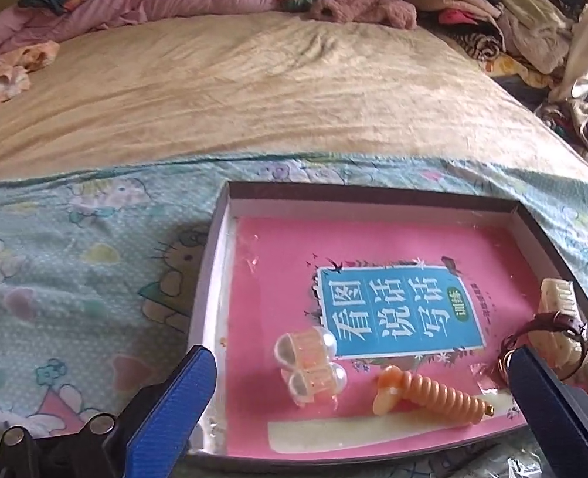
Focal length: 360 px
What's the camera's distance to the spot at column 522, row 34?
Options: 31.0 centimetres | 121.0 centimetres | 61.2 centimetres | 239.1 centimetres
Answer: 121.0 centimetres
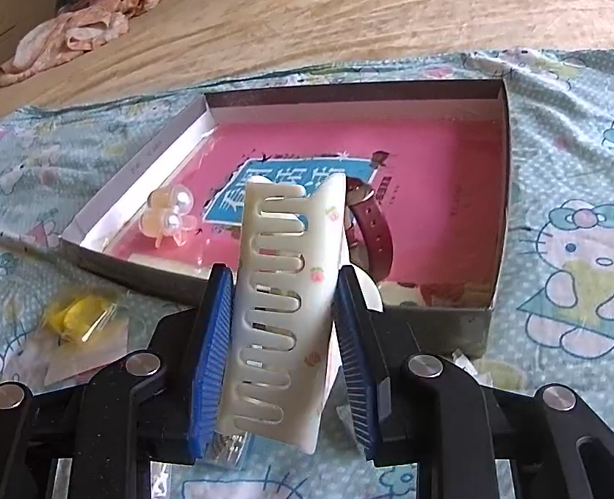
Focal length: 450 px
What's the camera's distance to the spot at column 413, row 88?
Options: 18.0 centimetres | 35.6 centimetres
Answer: 35.6 centimetres
